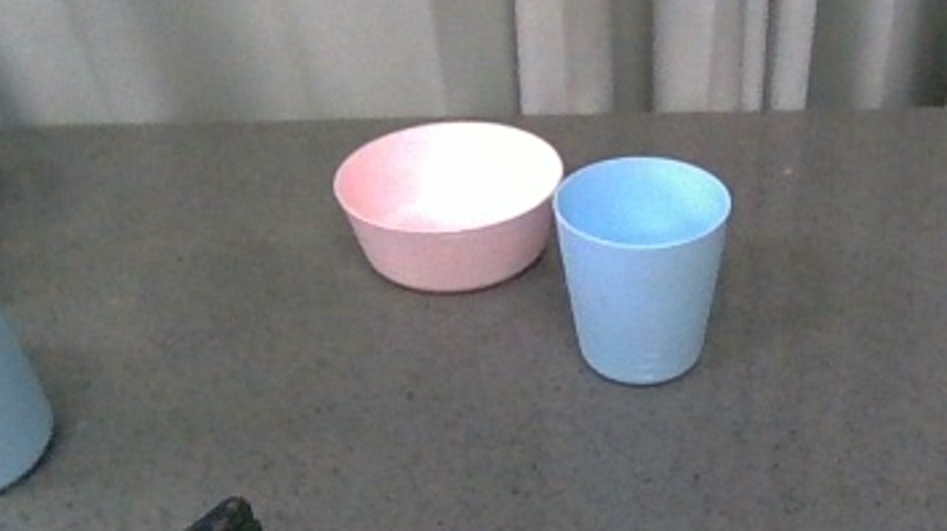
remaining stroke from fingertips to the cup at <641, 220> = 37.3 centimeters
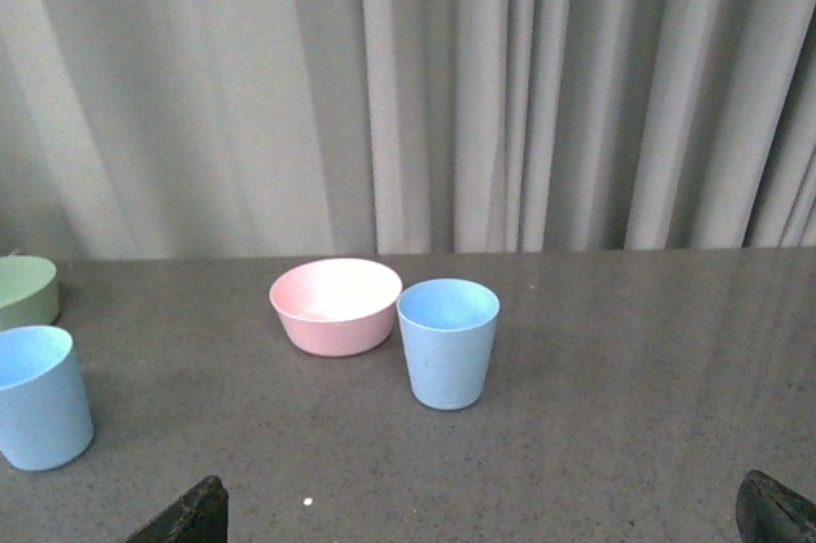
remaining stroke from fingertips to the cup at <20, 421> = 24.6 centimeters
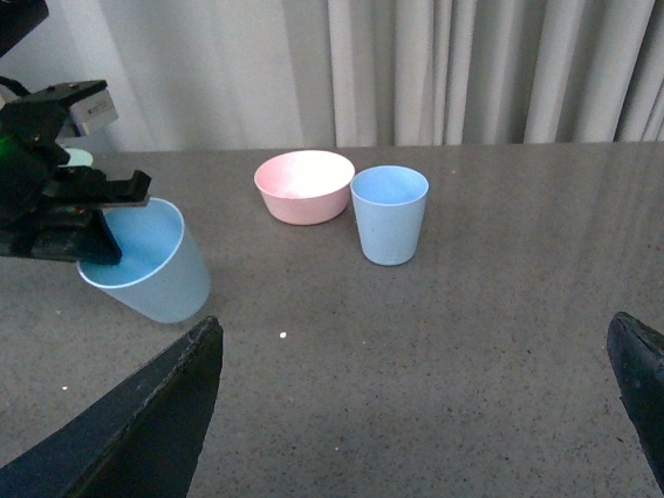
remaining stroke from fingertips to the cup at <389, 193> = 37.3 centimeters
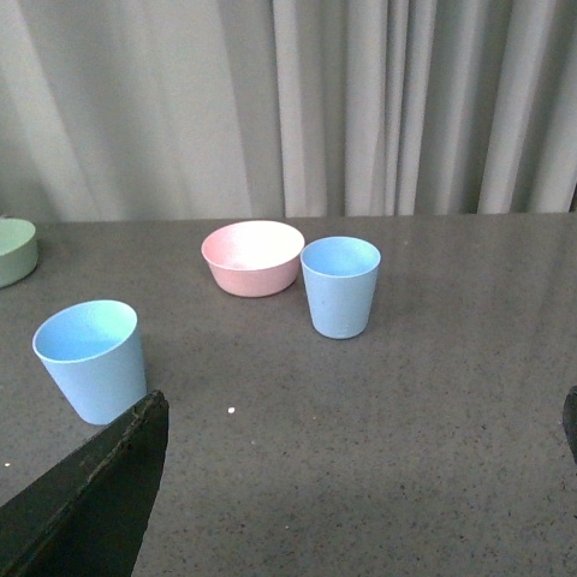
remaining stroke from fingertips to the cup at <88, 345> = 25.2 centimeters
